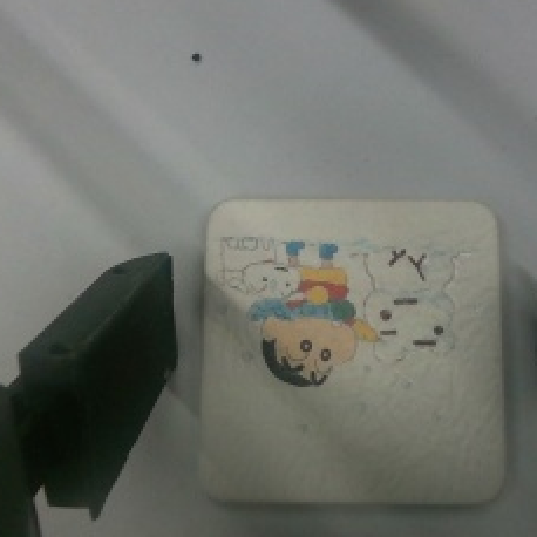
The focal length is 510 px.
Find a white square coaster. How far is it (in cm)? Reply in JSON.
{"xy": [350, 378], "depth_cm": 10.0}
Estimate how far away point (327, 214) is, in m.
0.105
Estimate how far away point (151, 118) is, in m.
0.110
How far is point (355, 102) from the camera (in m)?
0.110
